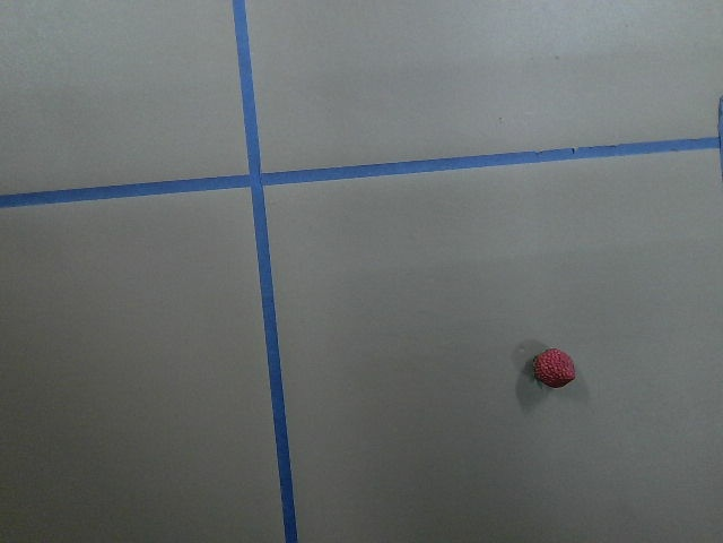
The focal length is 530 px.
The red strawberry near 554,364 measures 31 millimeters across.
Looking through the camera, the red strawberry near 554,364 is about 416 millimeters away.
